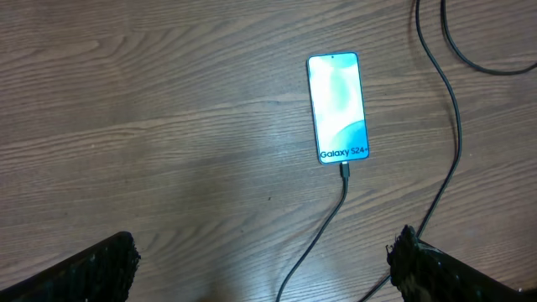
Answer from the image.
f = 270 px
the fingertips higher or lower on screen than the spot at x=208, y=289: higher
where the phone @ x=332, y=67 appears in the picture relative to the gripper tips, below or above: above
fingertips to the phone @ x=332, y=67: 35.1 cm
